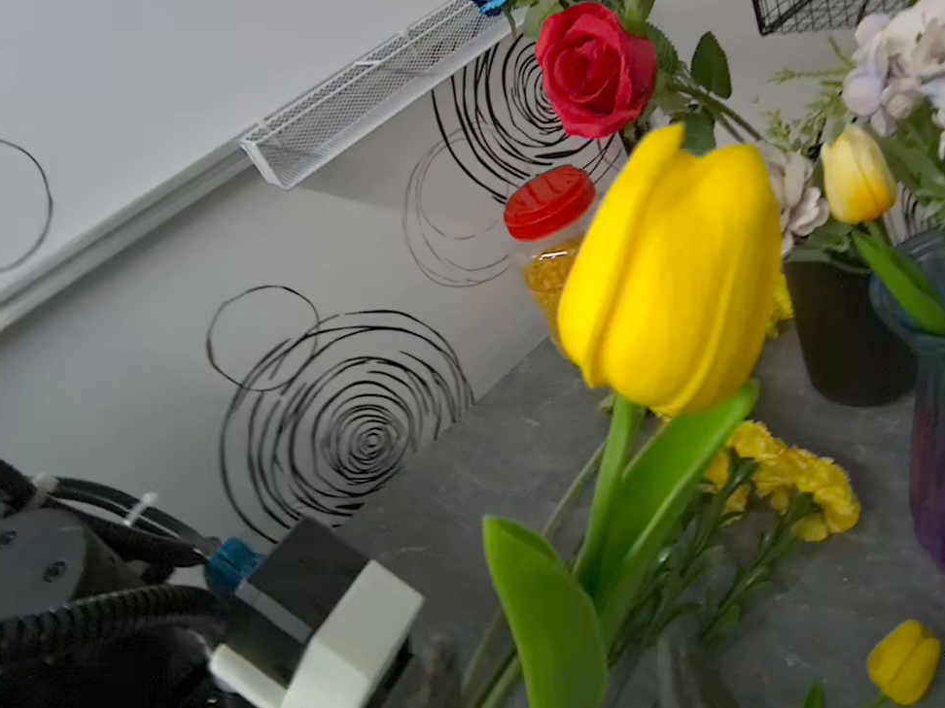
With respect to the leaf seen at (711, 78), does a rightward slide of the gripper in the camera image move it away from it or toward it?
toward it
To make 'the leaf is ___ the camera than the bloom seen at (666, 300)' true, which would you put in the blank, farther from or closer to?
farther from
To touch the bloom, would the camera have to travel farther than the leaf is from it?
no
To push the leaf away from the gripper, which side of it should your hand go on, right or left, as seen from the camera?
left
